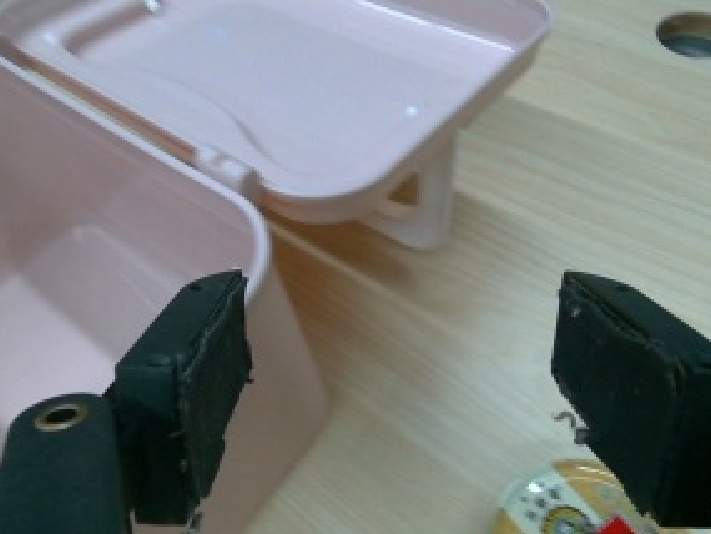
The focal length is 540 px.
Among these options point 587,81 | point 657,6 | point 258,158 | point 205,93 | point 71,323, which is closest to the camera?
point 258,158

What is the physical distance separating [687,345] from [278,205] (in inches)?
4.90

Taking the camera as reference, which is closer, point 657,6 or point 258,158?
point 258,158

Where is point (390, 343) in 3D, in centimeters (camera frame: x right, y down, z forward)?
(1.7, 3.7, 26.4)

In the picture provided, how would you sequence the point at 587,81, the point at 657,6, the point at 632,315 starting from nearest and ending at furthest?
1. the point at 632,315
2. the point at 587,81
3. the point at 657,6

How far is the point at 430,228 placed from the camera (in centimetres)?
26.4

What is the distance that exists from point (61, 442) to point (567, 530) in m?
0.183

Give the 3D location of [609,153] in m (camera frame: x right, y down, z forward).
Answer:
(0.146, -0.065, 0.311)

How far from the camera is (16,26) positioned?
0.815ft

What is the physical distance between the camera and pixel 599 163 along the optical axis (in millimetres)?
308

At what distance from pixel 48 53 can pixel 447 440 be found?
247 millimetres

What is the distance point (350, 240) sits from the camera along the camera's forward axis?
300mm

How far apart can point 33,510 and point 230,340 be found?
0.039 meters

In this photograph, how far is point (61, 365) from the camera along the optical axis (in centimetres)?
27.8

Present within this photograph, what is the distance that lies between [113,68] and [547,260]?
0.228 meters

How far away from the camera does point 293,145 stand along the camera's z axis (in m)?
0.207

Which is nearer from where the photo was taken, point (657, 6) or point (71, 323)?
point (71, 323)

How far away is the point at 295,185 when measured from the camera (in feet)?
0.583

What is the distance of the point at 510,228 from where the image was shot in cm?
29.1

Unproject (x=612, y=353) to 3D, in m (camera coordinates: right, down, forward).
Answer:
(0.038, 0.013, 0.079)

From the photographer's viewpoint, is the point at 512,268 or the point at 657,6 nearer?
the point at 512,268

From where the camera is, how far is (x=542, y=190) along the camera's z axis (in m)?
0.302

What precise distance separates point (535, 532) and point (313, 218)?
135 mm
